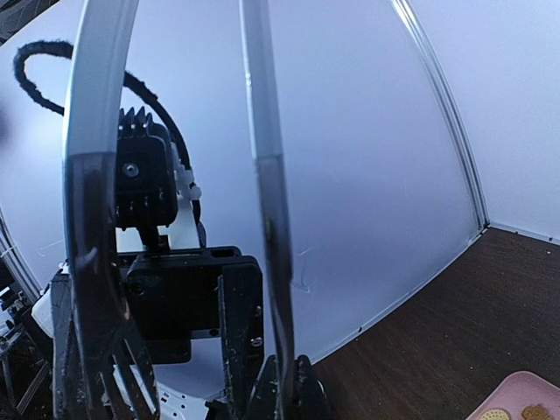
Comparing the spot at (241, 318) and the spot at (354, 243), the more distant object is the spot at (354, 243).
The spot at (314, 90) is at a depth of 54.6 cm.
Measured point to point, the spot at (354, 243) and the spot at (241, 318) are 52.2 cm apart.
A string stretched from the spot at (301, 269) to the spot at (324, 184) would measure 17.6 cm.
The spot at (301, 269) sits 59.2 cm from the camera.
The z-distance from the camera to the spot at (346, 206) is 59.7 cm.
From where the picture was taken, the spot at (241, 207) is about 54.6 cm away.
